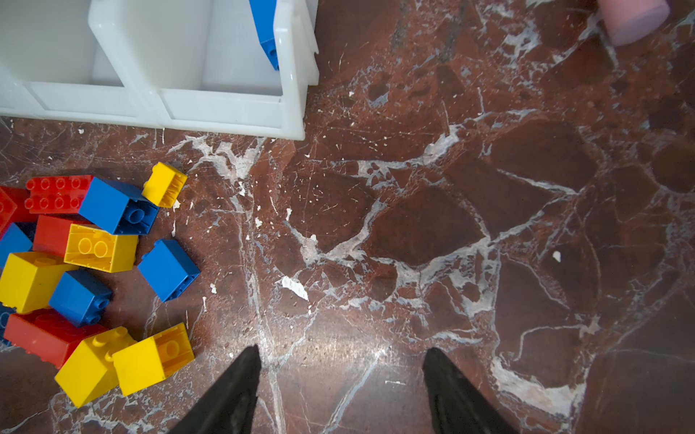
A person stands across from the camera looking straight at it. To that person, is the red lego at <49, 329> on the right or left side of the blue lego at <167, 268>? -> right
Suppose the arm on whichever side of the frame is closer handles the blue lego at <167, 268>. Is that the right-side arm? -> no
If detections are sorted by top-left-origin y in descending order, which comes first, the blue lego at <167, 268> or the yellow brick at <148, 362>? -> the yellow brick
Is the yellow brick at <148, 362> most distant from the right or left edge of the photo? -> right
